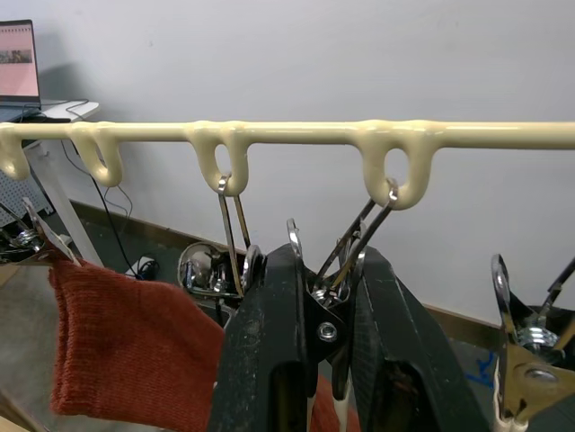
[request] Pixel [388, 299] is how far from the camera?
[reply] Somewhere near 72 mm.
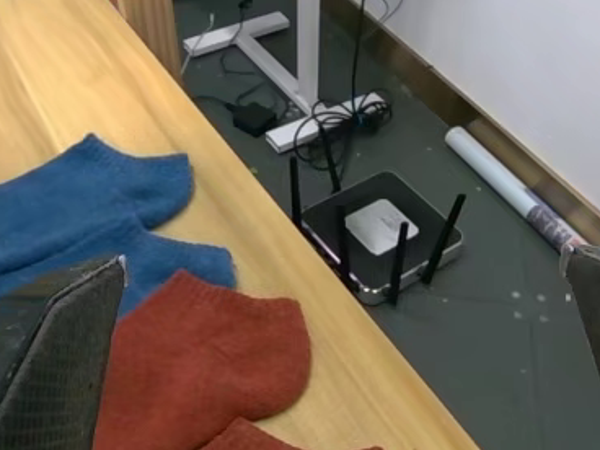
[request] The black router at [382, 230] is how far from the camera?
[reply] Somewhere near 1213 mm.
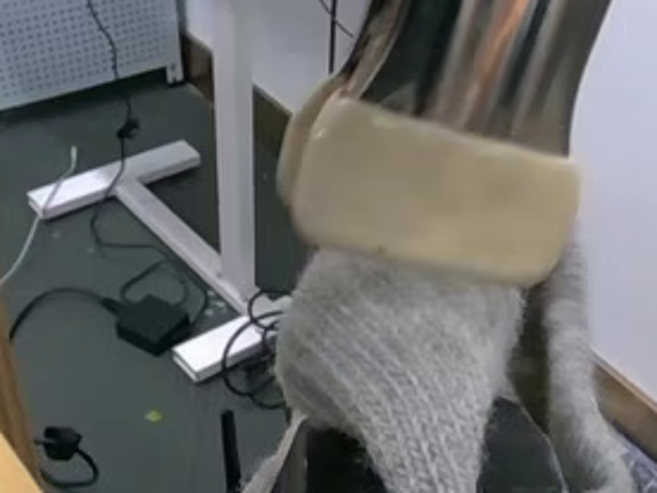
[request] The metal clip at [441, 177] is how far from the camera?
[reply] Somewhere near 77 mm.
